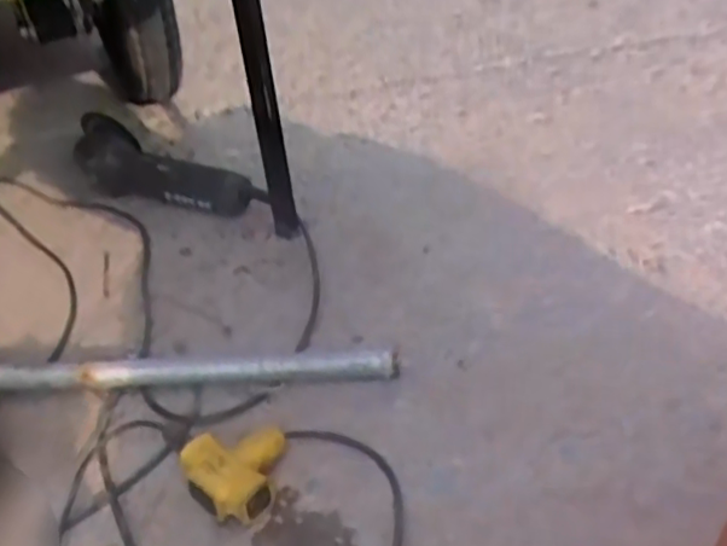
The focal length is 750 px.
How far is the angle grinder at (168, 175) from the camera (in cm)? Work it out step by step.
Edge pixels: (80, 119), (268, 203)
Physical span ≈ 27.5 cm
Span in pixels = √((268 − 80)² + (203 − 119)²) = 206 px
Distance from the camera = focal length × physical span / span in pixels = 750 × 27.5 / 206 = 100.1 cm
